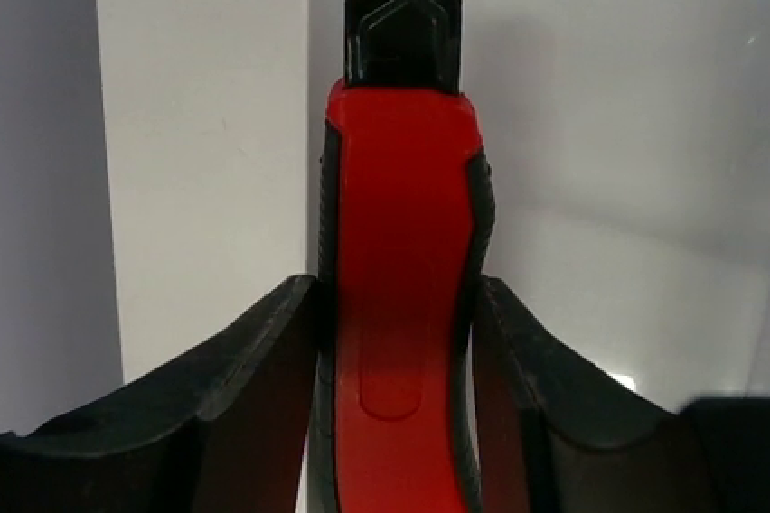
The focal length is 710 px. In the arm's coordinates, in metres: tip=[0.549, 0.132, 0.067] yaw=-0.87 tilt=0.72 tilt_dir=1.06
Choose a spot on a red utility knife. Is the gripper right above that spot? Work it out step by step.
Red utility knife: at (407, 194)
Going straight down, the gripper lands at: (391, 294)
Gap right in the picture ≈ 0.010 m
Gap up in the picture ≈ 0.026 m
Picture right, in the arm's axes = (cos(yaw), sin(yaw)) = (cos(-0.87), sin(-0.87)) = (0.645, -0.764)
Picture up, in the arm's axes = (-sin(yaw), cos(yaw)) = (0.764, 0.645)
Move = gap right × picture right + gap up × picture up = 0.010 × (0.645, -0.764) + 0.026 × (0.764, 0.645) = (0.026, 0.009) m
New position = tip + move = (0.549, 0.132) + (0.026, 0.009) = (0.575, 0.141) m
Distance to move = √(0.026² + 0.009²) = 0.028 m
Lined up (within 0.02 m)? 0.028 ≥ 0.02, so no
